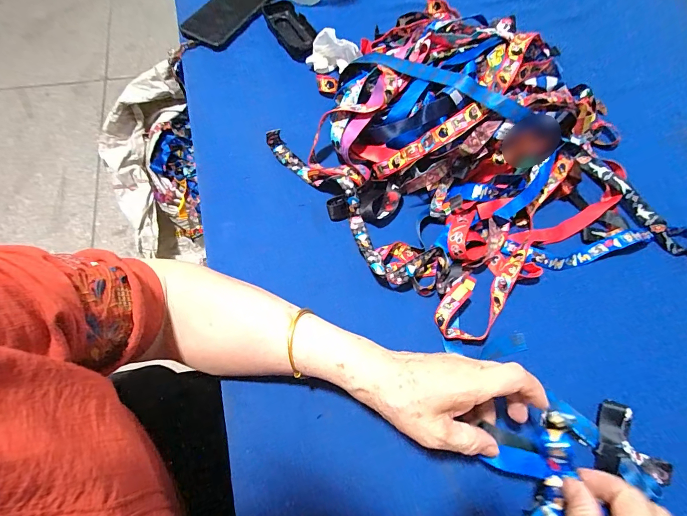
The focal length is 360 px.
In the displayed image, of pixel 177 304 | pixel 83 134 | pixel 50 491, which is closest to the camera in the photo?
pixel 50 491

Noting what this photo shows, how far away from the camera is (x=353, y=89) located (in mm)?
454

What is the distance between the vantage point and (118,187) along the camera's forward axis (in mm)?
1008

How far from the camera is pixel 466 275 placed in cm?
43.1

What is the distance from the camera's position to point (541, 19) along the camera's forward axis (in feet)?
2.123

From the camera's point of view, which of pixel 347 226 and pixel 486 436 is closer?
pixel 486 436

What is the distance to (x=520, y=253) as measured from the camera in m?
0.432

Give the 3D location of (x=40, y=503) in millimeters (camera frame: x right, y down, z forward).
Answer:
(-169, 137, 199)

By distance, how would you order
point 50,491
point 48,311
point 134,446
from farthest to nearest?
point 134,446 > point 48,311 > point 50,491

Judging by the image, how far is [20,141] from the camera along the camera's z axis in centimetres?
136.2

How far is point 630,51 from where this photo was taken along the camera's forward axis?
2.076 ft

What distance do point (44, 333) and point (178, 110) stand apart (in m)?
0.910

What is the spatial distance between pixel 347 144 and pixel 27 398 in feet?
1.225

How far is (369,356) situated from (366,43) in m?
0.498

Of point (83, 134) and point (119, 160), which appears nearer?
point (119, 160)

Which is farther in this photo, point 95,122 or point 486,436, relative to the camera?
point 95,122

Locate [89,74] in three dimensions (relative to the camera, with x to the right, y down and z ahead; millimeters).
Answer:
(-1087, -782, 1518)

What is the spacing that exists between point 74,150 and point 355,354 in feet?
4.968

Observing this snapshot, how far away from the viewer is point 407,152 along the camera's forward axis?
0.429m

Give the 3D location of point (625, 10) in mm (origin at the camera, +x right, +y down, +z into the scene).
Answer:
(530, -465, 667)

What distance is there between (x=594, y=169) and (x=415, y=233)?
28.1cm

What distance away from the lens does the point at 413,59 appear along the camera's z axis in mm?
453

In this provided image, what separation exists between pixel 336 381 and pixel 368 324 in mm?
116
